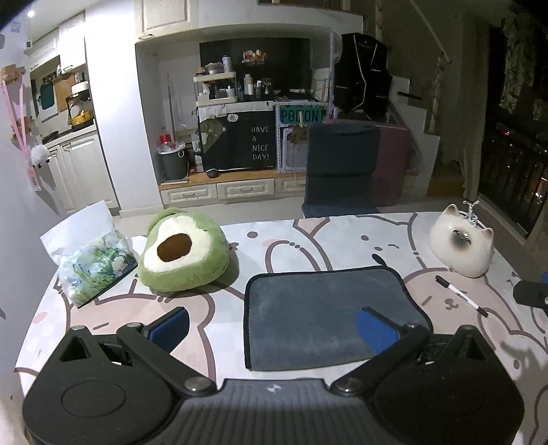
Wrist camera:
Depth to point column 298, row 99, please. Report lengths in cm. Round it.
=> about 188 cm
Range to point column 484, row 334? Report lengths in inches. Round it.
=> about 13 in
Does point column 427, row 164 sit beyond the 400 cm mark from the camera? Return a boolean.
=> false
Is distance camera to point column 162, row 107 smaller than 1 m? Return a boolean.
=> false
